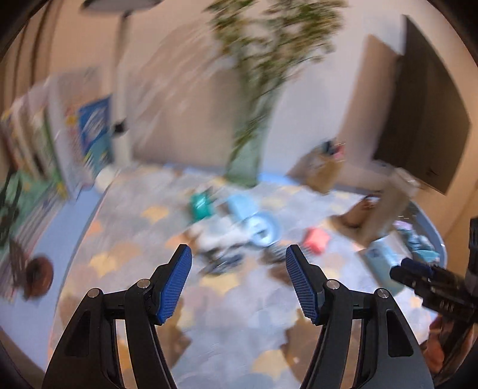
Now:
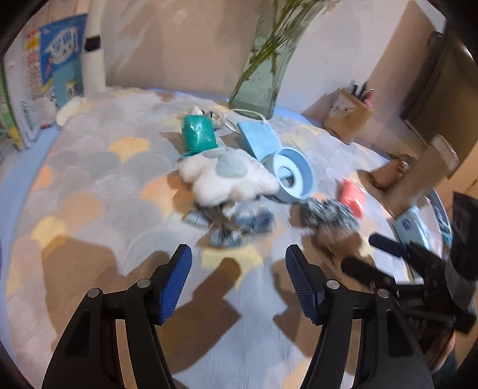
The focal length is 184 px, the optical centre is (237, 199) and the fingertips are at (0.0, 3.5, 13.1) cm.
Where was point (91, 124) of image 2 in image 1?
[126, 195]
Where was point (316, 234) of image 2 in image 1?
[279, 268]
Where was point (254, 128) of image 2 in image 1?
[238, 199]
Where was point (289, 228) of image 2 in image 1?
[259, 264]
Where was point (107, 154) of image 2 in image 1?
[141, 218]
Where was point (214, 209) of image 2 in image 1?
[209, 253]
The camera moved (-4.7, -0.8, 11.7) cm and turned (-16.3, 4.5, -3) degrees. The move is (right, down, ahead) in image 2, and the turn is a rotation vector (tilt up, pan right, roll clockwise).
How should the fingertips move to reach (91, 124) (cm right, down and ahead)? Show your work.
In image 1: (126, 195)
Lens distortion: too large to triangulate
Depth ~ 18.7 cm
Right of the camera ~ -21.1 cm
Down from the camera ~ -10.8 cm
Offset = (right, down, depth) - fingertips = (-21.1, -10.8, 18.7) - (0.0, 3.5, 13.1) = (-21.1, -14.3, 5.6) cm
If I closed now, would that point be between the fingertips? no
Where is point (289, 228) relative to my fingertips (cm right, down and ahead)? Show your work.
In image 1: (259, 264)
Lens distortion: small
Corrected for the turn = (259, 264) rotated by (16.3, -4.5, 3) degrees = (242, 210)
Disparity in x = 242 - 289 = -47 px
Pixels from centre = 242 - 237 = 5 px
Depth = (focal length * move right - pixels from centre * move ahead) / disparity = (184 * (-4.7) - 5 * 11.7) / (-47) = (-864.8 - 58.5) / (-47) = -923.3 / (-47) = 19.6 cm
Right of the camera ~ 5.8 cm
Down from the camera ~ 3.1 cm
Offset = (right, down, depth) - fingertips = (5.8, 3.1, 19.6) - (0.0, 3.5, 13.1) = (5.8, -0.4, 6.5) cm
If I closed now, would that point be between the fingertips? no
